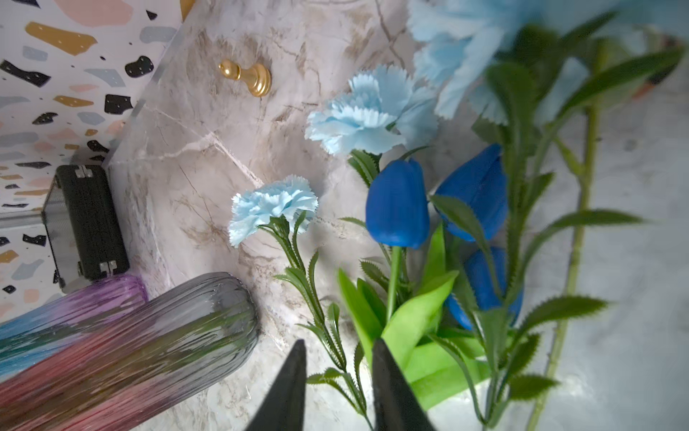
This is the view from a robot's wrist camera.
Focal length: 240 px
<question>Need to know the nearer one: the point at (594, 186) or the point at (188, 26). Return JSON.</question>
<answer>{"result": "point at (594, 186)"}</answer>
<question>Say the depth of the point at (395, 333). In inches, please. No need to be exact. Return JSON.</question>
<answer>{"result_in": 5}</answer>
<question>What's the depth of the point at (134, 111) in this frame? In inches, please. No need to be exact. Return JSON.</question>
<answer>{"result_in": 16}</answer>
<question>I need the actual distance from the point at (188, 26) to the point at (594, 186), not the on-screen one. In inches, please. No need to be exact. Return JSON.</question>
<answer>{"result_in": 16}</answer>
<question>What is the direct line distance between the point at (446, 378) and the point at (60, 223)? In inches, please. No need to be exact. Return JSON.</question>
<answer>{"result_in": 27}</answer>
